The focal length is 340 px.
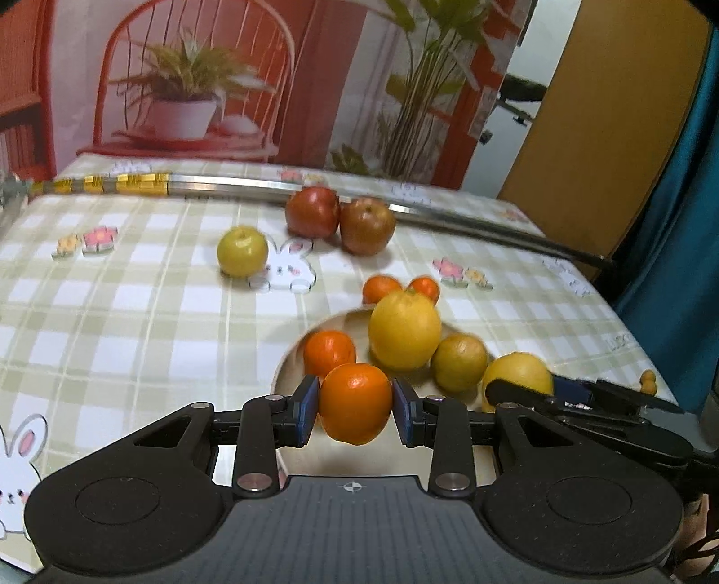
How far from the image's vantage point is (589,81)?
449mm

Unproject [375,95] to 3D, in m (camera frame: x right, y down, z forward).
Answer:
(0.048, -0.444, 0.624)

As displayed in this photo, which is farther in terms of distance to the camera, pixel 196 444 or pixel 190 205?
pixel 190 205

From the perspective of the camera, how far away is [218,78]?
50.5 cm

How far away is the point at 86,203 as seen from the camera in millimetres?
304

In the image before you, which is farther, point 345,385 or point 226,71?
point 226,71

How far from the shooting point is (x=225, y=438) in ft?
0.289

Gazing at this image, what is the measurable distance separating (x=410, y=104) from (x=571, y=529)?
78.8cm

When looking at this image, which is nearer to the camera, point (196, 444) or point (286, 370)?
point (196, 444)

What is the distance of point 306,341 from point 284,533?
181mm

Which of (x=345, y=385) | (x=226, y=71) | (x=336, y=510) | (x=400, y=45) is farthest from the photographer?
(x=400, y=45)

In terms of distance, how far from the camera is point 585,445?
0.061 meters

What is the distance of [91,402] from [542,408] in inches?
10.99

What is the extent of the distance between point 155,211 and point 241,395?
25.8cm

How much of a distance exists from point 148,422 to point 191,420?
0.437 feet

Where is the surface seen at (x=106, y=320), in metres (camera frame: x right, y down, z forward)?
(-0.197, 0.017, 0.211)

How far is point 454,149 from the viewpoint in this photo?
2.497 feet

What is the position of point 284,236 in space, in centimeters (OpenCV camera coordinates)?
(-7.5, -7.0, 35.3)

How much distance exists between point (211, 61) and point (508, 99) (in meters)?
0.877

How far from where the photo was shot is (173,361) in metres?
0.209

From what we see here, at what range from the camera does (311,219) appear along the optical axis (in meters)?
0.328

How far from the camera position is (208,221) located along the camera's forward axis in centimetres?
33.7

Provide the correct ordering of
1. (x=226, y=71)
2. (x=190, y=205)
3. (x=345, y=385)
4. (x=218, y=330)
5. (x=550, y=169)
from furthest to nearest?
(x=550, y=169), (x=226, y=71), (x=190, y=205), (x=218, y=330), (x=345, y=385)
